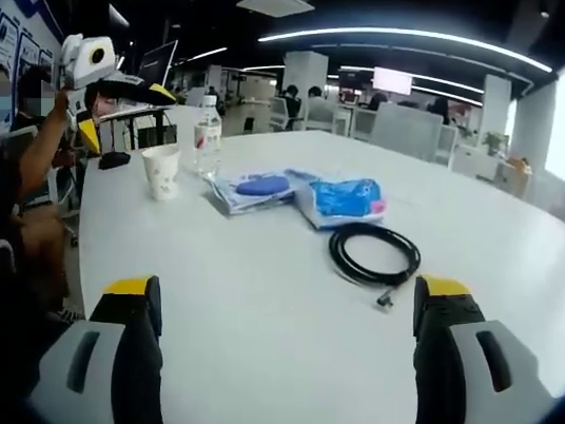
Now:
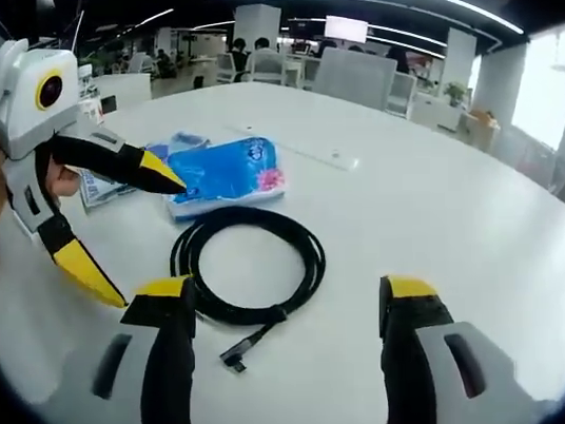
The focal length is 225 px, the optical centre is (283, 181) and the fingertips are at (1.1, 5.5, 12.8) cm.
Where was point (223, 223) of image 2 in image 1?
[353, 232]
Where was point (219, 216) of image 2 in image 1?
[350, 227]
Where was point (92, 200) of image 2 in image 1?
[234, 209]
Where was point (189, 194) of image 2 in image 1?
[327, 212]
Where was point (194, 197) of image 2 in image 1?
[330, 214]
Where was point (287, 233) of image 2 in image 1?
[394, 240]
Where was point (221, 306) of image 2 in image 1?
[366, 273]
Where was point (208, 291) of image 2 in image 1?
[361, 265]
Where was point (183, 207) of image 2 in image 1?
[325, 220]
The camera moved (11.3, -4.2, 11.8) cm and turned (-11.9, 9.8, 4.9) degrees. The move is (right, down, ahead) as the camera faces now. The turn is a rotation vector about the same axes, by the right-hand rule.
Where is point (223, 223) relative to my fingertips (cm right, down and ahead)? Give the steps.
Same point in image 1: (353, 232)
Lens distortion: too large to triangulate
Depth ≈ 22.2 cm
Right of the camera ≈ -6.1 cm
Down from the camera ≈ 4.3 cm
Offset = (right, down, depth) - fingertips = (-6.1, 4.3, 22.2) - (1.1, 5.5, 12.8) = (-7.2, -1.2, 9.4) cm
If I closed now, would that point be between the fingertips? no
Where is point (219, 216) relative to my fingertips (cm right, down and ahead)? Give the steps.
Same point in image 1: (350, 227)
Lens distortion: too large to triangulate
Depth ≈ 22.1 cm
Right of the camera ≈ -6.5 cm
Down from the camera ≈ 3.6 cm
Offset = (right, down, depth) - fingertips = (-6.5, 3.6, 22.1) - (1.1, 5.5, 12.8) = (-7.6, -1.9, 9.3) cm
If I closed now, would that point be between the fingertips? no
